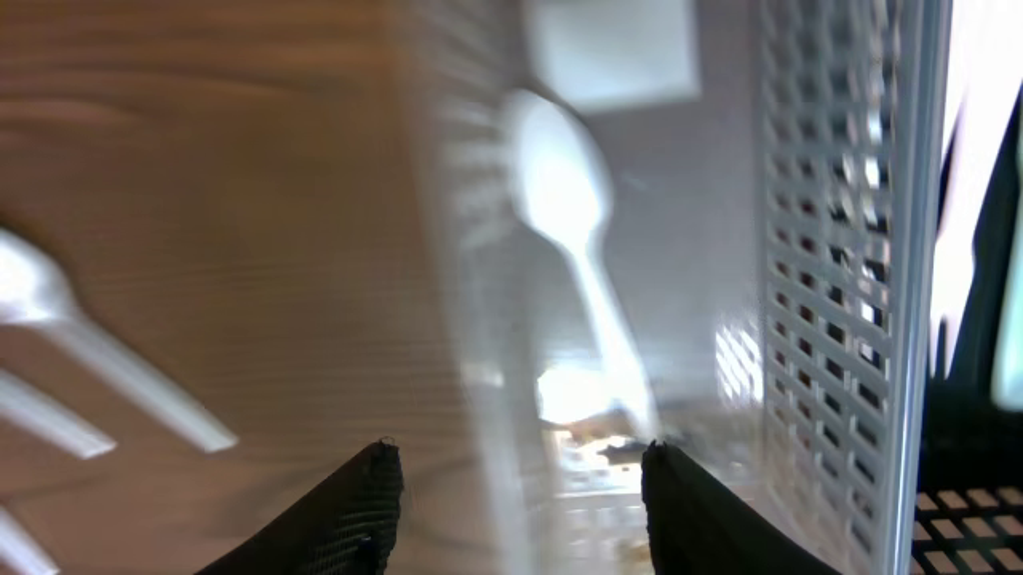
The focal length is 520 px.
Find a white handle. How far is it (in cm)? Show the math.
Position in the image: (75, 334)
Opposite edges: (56, 319), (226, 448)
Size in pixels = √((226 - 56)² + (448 - 319)²) = 213 px
Physical size ≈ 11.0 cm
Distance from the camera = focal length × physical size / size in pixels = 520 × 11.0 / 213 = 26.9 cm
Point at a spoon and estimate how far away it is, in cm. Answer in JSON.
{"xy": [563, 198], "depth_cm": 23.3}
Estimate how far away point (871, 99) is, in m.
0.152
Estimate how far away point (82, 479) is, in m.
0.296
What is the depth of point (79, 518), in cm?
30.4
